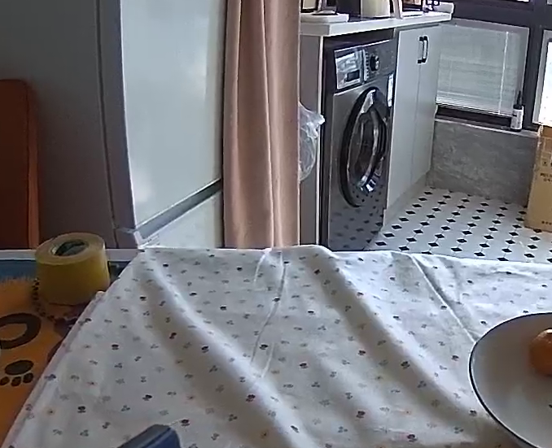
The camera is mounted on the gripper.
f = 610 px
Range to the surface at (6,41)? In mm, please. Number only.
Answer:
1170
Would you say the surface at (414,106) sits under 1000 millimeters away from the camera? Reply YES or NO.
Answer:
NO
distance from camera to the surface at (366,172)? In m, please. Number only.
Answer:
2.171
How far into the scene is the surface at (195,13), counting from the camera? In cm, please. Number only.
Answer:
123.1
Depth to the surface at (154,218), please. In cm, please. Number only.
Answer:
123.6
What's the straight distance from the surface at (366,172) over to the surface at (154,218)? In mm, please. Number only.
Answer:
1112
